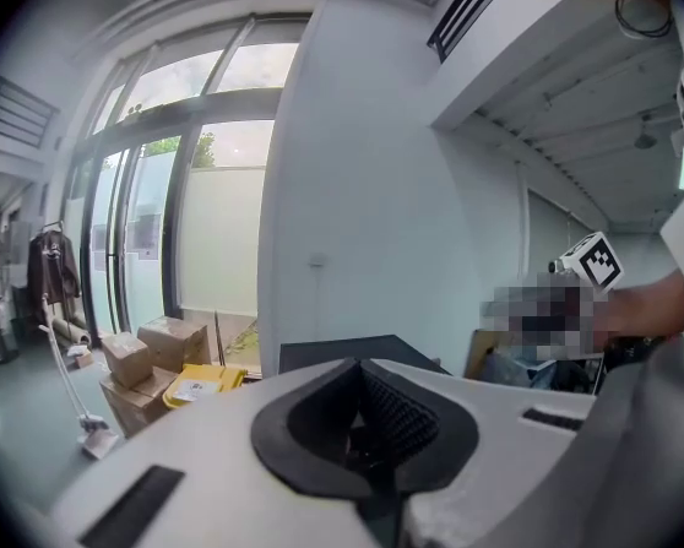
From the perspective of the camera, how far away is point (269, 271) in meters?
1.15

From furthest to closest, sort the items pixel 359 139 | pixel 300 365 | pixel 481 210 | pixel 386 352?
pixel 481 210
pixel 359 139
pixel 386 352
pixel 300 365

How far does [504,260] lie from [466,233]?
561 mm

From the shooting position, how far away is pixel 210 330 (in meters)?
1.30

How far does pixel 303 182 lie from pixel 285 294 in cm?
74.6

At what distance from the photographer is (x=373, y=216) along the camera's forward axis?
120.0cm

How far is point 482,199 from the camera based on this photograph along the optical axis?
4.246ft

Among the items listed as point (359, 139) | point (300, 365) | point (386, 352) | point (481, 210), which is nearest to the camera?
point (300, 365)

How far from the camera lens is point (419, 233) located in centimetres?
124.4

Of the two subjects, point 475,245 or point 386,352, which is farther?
point 475,245

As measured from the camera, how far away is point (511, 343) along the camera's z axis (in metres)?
1.38

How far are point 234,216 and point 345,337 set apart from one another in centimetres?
130.4

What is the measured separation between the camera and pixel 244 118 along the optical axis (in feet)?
4.31

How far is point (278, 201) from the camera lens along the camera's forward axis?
1.13 meters

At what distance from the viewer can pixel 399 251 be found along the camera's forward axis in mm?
1238

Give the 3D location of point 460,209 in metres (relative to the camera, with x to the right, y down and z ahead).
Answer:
(0.946, -0.525, 1.272)

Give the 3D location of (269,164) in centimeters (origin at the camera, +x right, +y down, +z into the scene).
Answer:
(-49.3, -71.8, 109.0)

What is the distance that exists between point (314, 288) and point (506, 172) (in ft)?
7.10

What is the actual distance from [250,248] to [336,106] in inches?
50.99

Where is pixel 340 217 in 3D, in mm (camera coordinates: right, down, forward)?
(-15, -369, 1180)

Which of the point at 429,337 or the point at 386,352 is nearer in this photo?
the point at 386,352

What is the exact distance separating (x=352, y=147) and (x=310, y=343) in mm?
1268
